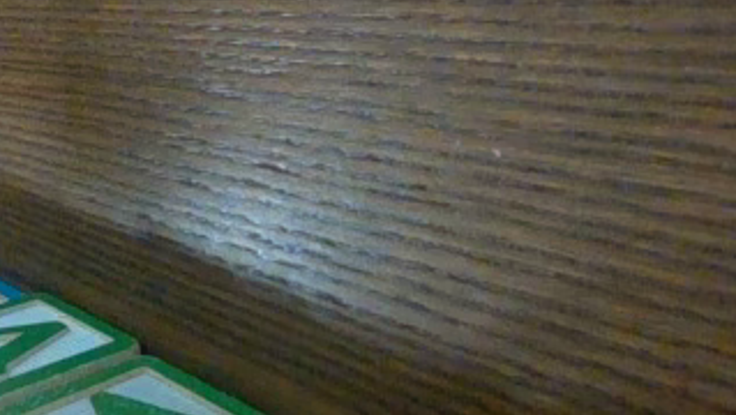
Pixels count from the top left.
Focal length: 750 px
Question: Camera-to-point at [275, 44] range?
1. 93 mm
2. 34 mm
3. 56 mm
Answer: 1

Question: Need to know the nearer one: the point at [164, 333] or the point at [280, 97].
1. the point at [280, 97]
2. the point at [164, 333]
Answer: 1

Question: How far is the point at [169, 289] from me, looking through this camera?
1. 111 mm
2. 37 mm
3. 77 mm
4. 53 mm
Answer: 1

